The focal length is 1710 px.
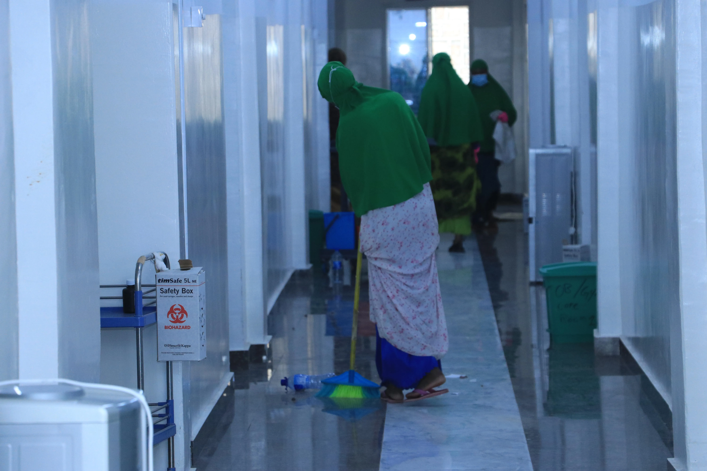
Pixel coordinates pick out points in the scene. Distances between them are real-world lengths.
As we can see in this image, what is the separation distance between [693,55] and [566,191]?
7.83m

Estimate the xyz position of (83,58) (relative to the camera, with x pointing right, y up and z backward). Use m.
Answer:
(-0.70, 0.46, -4.43)

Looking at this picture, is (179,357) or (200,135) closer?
(179,357)

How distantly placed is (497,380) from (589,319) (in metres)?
1.65

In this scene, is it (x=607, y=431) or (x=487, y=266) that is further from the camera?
(x=487, y=266)

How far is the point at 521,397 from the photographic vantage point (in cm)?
843

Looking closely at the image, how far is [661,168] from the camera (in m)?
7.60

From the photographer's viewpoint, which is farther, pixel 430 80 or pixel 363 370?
pixel 430 80

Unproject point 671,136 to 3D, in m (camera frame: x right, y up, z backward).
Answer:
(1.14, 0.36, -6.15)

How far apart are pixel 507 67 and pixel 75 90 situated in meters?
21.5

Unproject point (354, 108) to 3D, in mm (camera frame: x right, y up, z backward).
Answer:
(4, 615, -8265)

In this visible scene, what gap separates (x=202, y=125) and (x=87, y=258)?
323cm

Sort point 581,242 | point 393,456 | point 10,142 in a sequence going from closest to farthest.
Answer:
point 10,142, point 393,456, point 581,242

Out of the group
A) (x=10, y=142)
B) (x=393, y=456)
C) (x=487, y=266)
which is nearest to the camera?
(x=10, y=142)

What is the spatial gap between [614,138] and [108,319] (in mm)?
4490

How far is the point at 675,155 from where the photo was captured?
6.08m

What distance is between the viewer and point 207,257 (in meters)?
7.68

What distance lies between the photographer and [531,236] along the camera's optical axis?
13.8 meters

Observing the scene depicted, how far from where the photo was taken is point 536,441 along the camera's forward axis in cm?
720

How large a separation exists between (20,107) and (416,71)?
2236 centimetres

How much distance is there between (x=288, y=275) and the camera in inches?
579

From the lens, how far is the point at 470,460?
22.4 feet

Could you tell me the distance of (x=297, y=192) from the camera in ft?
47.9
